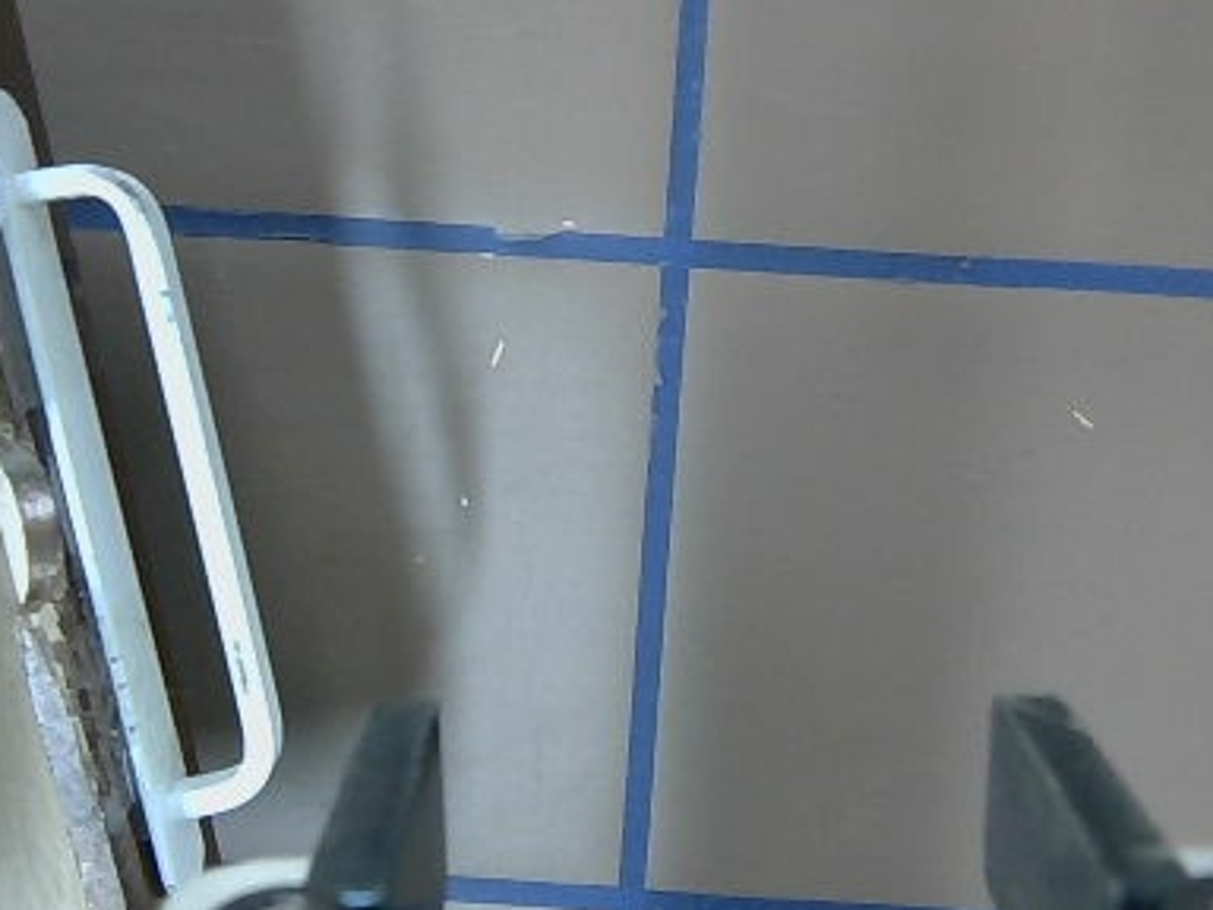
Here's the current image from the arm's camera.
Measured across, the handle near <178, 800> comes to 0.037 metres.
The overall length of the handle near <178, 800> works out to 0.160 metres.
